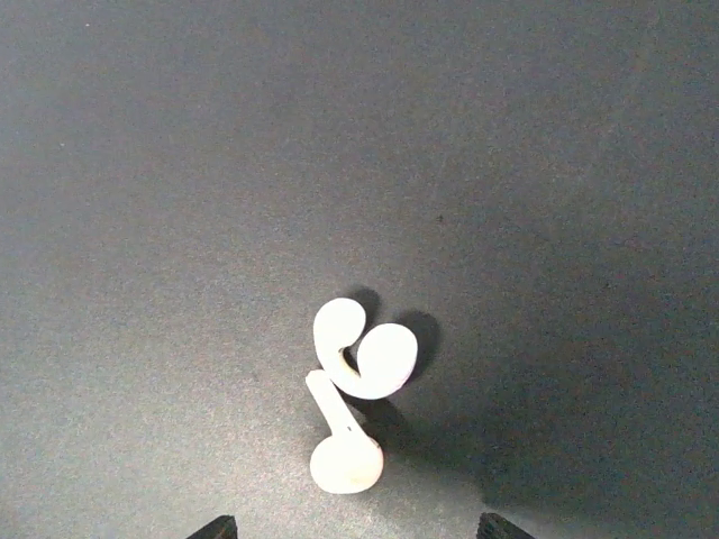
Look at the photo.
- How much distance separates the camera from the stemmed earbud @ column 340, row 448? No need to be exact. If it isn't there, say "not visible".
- 12 cm
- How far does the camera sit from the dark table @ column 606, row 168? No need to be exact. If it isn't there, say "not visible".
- 12 cm
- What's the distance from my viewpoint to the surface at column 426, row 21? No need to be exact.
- 13 cm
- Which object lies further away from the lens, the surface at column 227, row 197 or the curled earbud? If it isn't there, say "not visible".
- the surface at column 227, row 197
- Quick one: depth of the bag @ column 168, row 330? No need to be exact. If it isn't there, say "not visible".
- not visible
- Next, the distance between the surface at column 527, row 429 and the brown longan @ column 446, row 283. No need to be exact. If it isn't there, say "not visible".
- not visible
